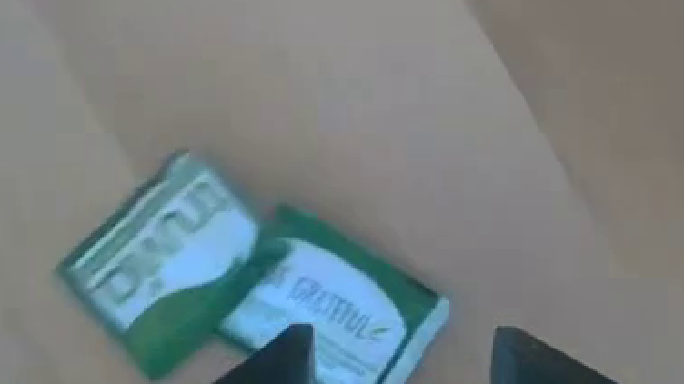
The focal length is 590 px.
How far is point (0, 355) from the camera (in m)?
0.157
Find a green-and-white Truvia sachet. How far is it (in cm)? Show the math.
Location: (337, 290)
Edge pixels: (268, 276), (411, 369)
Size in the image = √((411 - 268)² + (369 - 276)²) = 171 px
True size ≈ 4.3 cm
Distance = focal length × true size / size in the image = 590 × 4.3 / 171 = 14.8 cm
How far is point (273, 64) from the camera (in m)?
0.150
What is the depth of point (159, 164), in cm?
15.2
